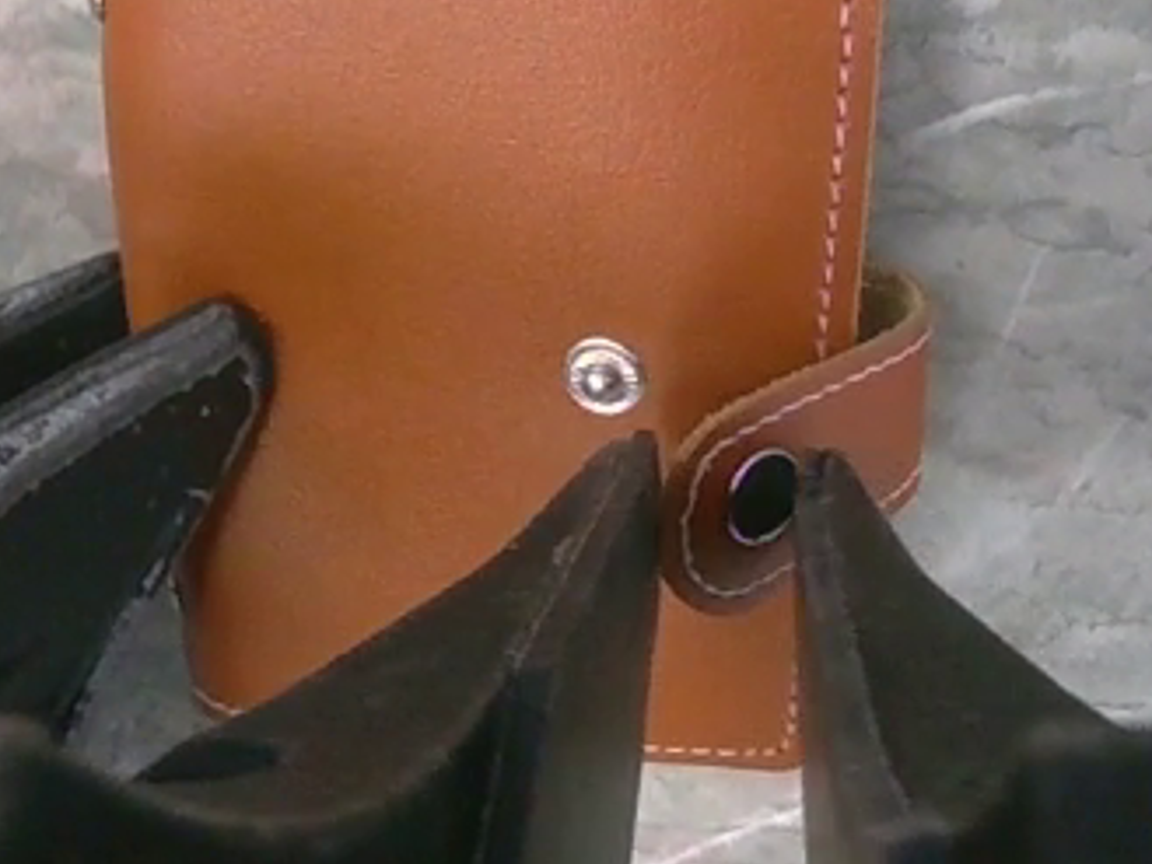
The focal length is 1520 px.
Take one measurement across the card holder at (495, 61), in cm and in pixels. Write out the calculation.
Actual size: about 8.5 cm
Edges: (123, 266), (930, 326)
Size in the image = sqrt((930 - 123)^2 + (326 - 266)^2) = 809 px
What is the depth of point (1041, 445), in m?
0.180
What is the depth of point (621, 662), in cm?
11.4
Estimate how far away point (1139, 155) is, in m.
0.165
